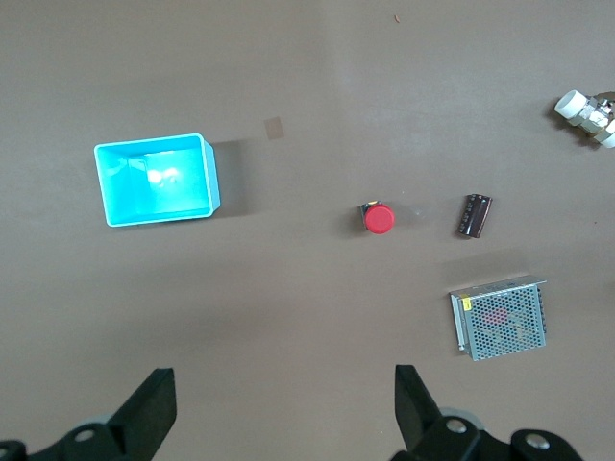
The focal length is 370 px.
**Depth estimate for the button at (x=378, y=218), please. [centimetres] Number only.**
48.2

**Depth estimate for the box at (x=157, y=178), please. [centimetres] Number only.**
55.4

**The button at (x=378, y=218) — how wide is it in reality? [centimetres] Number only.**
4.3

